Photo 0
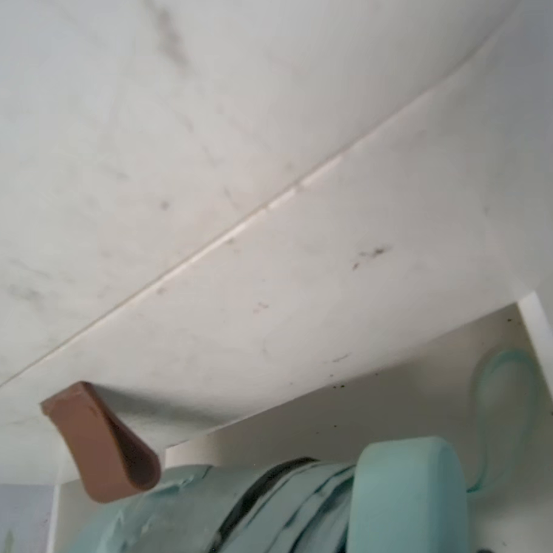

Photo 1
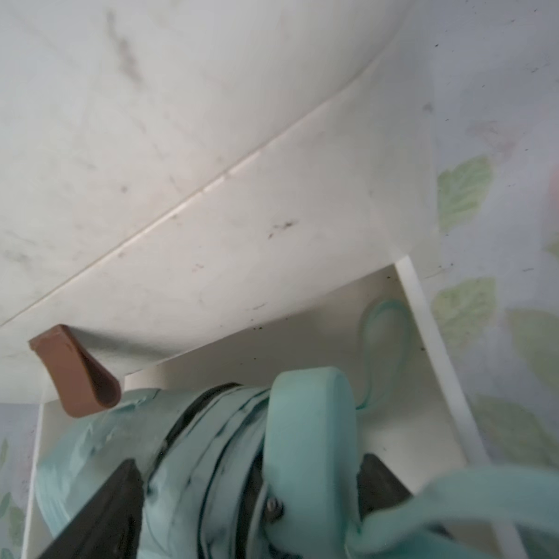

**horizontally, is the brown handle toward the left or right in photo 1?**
left

